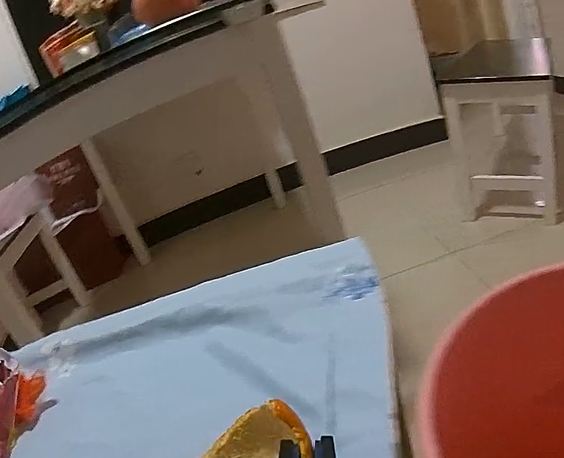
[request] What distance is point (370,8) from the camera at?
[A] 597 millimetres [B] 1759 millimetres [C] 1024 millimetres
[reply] B
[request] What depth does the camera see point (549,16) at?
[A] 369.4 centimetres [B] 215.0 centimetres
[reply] B
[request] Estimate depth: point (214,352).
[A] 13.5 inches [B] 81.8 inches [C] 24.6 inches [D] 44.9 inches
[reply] A
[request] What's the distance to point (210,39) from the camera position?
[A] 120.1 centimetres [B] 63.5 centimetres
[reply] B
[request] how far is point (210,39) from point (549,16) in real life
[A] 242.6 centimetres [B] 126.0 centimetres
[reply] A
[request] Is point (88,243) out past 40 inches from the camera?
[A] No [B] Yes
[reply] B
